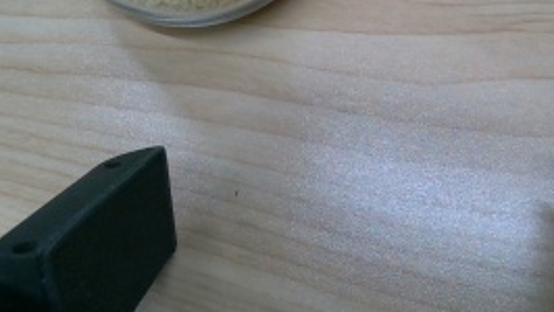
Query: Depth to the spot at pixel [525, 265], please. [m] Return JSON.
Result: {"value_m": 0.077}
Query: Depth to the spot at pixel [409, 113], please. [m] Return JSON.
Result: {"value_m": 0.093}
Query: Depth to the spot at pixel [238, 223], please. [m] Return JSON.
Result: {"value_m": 0.086}
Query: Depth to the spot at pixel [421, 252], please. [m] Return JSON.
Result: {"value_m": 0.080}
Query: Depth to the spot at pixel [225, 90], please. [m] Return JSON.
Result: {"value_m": 0.099}
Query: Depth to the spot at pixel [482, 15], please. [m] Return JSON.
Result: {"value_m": 0.102}
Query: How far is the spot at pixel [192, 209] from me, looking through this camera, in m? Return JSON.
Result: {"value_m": 0.088}
